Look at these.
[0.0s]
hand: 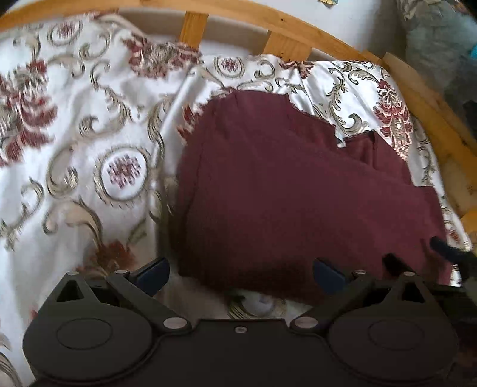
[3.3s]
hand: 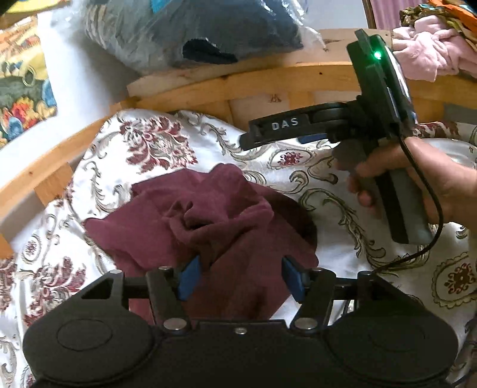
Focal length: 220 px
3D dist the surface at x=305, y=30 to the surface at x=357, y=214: 281 mm
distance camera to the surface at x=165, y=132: 463 mm
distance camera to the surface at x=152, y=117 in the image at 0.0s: 263 mm
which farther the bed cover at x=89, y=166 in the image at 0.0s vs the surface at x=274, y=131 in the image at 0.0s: The surface at x=274, y=131 in the image at 0.0s
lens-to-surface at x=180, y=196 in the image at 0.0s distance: 209 mm
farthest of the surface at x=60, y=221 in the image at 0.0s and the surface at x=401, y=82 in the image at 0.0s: The surface at x=401, y=82 in the image at 0.0s
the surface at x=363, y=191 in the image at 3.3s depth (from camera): 196 mm
